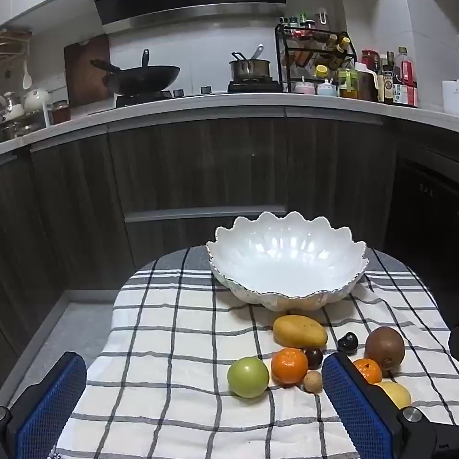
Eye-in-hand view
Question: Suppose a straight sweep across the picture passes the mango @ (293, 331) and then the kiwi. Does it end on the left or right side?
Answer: right

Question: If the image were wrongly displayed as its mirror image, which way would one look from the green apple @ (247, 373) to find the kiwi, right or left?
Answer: left

